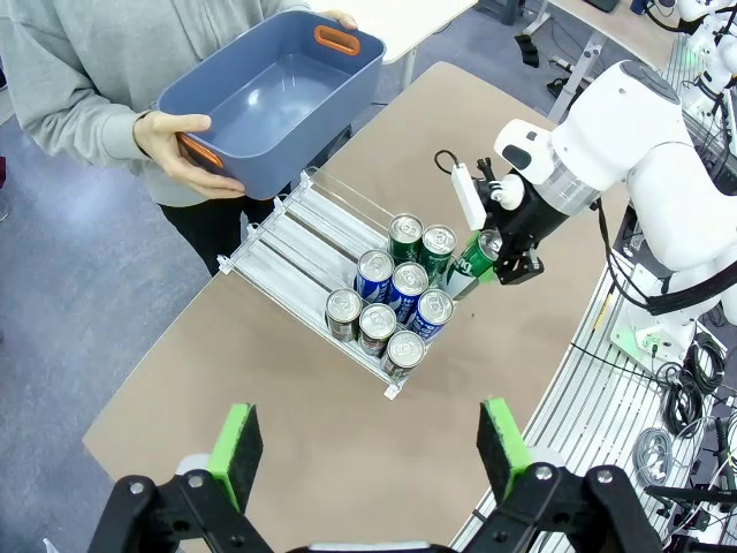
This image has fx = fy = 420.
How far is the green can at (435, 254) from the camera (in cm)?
63.0
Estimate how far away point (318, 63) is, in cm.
60.4
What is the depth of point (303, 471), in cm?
59.7
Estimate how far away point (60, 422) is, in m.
1.328
